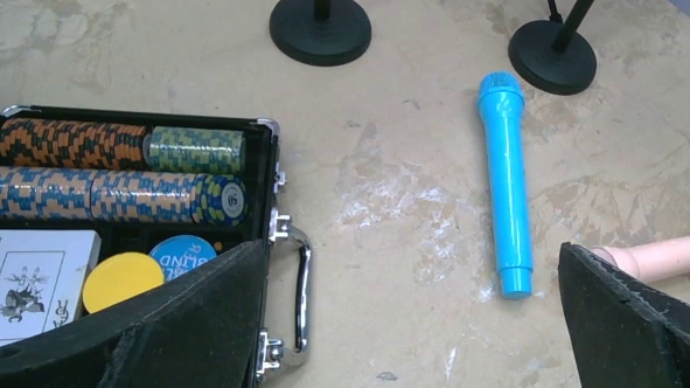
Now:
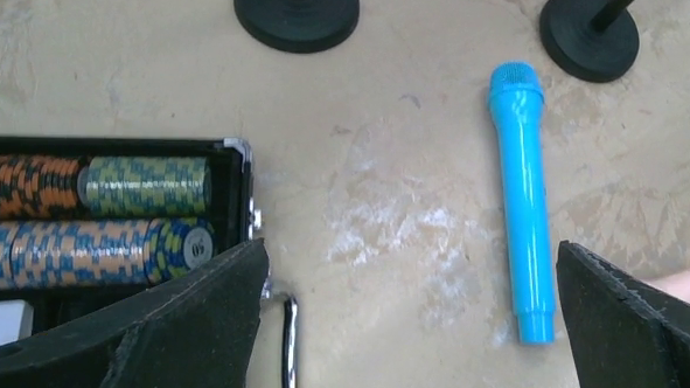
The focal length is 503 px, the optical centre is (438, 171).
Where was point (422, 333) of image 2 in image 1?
[416, 284]
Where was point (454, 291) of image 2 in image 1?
[445, 253]
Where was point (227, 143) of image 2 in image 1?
[259, 121]
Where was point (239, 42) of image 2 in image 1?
[273, 56]
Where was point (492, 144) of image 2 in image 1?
[481, 140]
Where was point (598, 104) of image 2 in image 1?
[575, 113]
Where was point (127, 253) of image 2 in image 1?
[178, 194]
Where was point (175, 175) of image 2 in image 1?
[218, 140]
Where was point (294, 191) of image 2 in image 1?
[312, 168]
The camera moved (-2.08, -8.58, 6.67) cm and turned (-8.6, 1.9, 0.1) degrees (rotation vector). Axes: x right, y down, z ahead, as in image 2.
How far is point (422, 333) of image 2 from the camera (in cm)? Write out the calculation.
Match in image 1: (416, 284)
Lens distortion: small
Without the rotation = (416, 284) rotated by (8.6, -1.9, -0.1) degrees = (400, 207)
Disparity in y = 207 - 333 = -126 px
Pixels from centre = 207 - 171 = 36 px
Depth = (focal length * move down - pixels from centre * move ahead) / disparity = (503 * (-8.58) - 36 * 6.67) / (-126) = (-4315.74 - 240.12) / (-126) = -4555.86 / (-126) = 36.2 cm
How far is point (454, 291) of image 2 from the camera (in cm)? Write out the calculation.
Match in image 1: (445, 253)
Lens distortion: small
Without the rotation = (445, 253) rotated by (8.6, -1.9, -0.1) degrees = (428, 177)
Disparity in y = 177 - 291 = -114 px
Pixels from centre = 177 - 171 = 6 px
Depth = (focal length * move down - pixels from centre * move ahead) / disparity = (503 * (-8.58) - 6 * 6.67) / (-114) = (-4315.74 - 40.02) / (-114) = -4355.76 / (-114) = 38.2 cm
